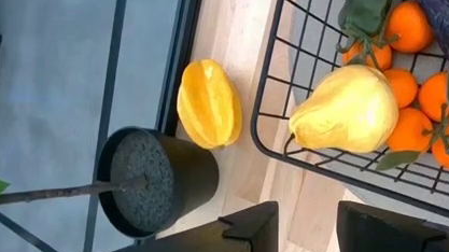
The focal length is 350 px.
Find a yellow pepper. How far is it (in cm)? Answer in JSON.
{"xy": [210, 110], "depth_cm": 41.1}
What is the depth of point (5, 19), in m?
2.126
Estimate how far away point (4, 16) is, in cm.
213.2
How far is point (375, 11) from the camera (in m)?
0.308
